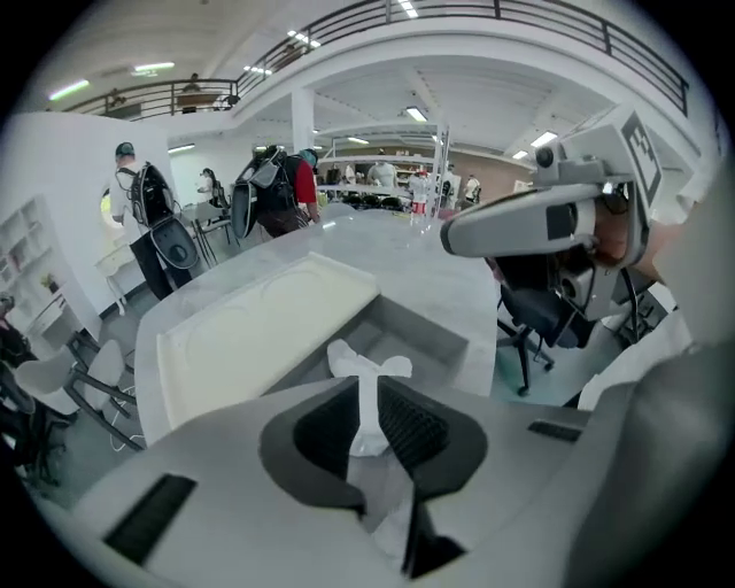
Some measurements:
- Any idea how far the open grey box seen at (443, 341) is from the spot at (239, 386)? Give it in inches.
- Roughly 8.6 inches in a straight line.
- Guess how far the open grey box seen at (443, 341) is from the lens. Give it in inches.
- Roughly 7.8 inches.
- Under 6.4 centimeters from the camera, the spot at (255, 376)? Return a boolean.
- False
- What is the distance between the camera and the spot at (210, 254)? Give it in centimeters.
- About 214.9 centimeters.
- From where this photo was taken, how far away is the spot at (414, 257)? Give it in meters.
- Depth: 0.465 meters.
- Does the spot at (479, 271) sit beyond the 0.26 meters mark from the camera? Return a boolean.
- True
